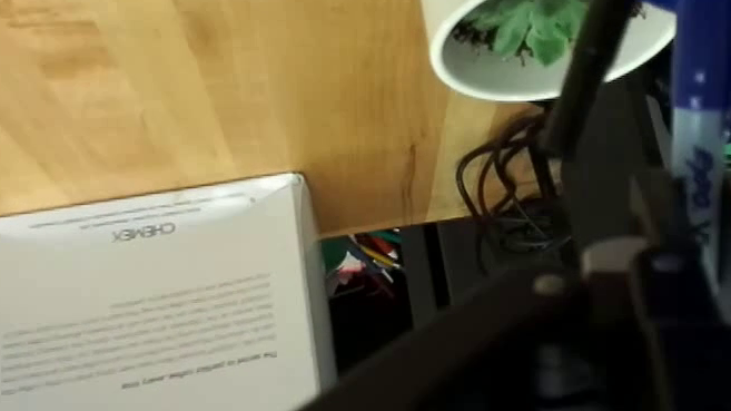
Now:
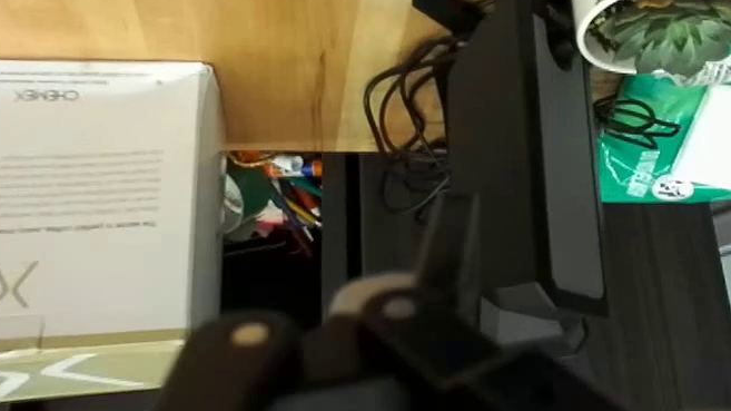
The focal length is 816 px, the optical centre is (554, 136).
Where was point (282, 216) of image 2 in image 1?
[359, 264]
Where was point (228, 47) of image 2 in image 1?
[318, 154]
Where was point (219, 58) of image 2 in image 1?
[309, 165]
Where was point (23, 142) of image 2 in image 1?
[130, 285]
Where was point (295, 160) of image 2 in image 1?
hidden
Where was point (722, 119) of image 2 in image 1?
out of view
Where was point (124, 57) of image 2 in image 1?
[214, 180]
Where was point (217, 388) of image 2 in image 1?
on the gripper
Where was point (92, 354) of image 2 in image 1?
out of view
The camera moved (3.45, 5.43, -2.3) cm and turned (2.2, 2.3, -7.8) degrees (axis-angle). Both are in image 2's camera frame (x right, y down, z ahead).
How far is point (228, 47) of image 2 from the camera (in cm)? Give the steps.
Match in image 1: (318, 154)
Lens distortion: small
With the camera's turn undone = (318, 154) rotated by (-2.2, -2.3, 7.8) degrees = (280, 151)
Disparity in y = 151 − 47 = 104 px
Pixels from centre = 151 − 136 = 15 px
Depth = (focal length × move down − pixels from centre × move ahead) ÷ disparity = (816 × 5.43 − 15 × (-2.3)) ÷ 104 = (4430.88 − (-34.5)) ÷ 104 = 4465.38 ÷ 104 = 42.9 cm
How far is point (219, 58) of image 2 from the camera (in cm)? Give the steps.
Match in image 1: (309, 165)
Lens distortion: small
With the camera's turn undone = (309, 165) rotated by (-2.2, -2.3, 7.8) degrees = (269, 161)
Disparity in y = 161 − 58 = 103 px
Pixels from centre = 161 − 136 = 25 px
Depth = (focal length × move down − pixels from centre × move ahead) ÷ disparity = (816 × 5.43 − 25 × (-2.3)) ÷ 103 = (4430.88 − (-57.5)) ÷ 103 = 4488.38 ÷ 103 = 43.6 cm
